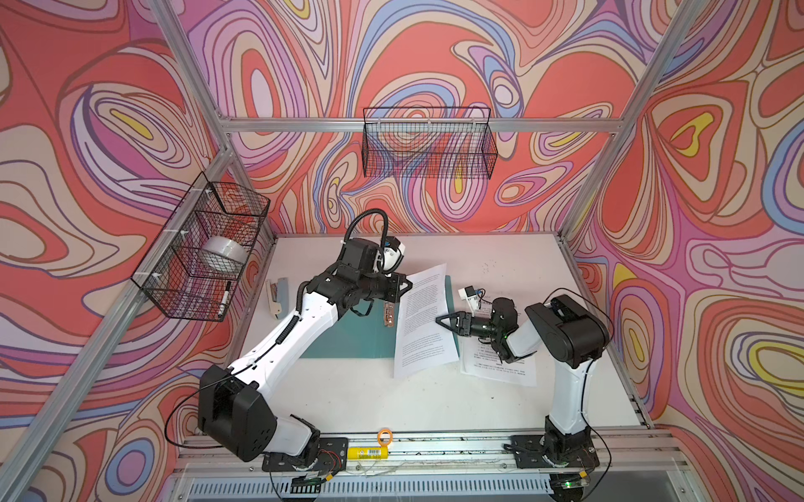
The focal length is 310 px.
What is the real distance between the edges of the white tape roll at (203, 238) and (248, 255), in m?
0.118
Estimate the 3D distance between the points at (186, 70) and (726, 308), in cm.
136.9
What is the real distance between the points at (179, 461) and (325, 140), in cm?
94.8
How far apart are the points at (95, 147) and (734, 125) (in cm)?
124.4
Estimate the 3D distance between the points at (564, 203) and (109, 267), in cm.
134.8
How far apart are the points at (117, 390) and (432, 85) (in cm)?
102.6
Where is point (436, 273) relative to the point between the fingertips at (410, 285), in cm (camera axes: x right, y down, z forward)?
7.7, -2.8, 10.8
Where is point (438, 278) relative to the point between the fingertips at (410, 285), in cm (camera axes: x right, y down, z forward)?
8.4, -1.2, 11.4
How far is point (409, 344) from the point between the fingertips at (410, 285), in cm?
18.6
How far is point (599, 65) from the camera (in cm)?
82.9
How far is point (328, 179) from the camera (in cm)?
109.2
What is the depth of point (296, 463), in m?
0.675
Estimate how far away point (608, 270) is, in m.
1.014
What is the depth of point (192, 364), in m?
0.806
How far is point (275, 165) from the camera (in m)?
1.042
